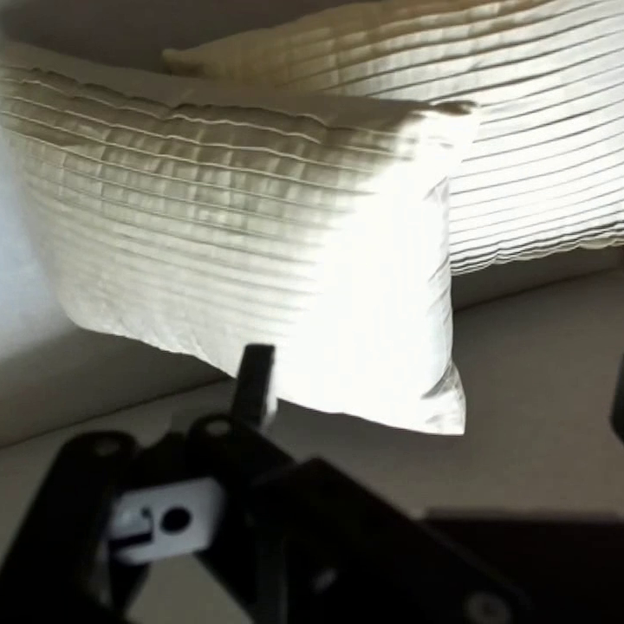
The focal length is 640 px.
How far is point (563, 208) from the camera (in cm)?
56.3
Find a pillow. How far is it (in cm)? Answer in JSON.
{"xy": [238, 209], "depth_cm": 41.1}
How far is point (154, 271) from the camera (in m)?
0.470
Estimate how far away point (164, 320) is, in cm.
49.4
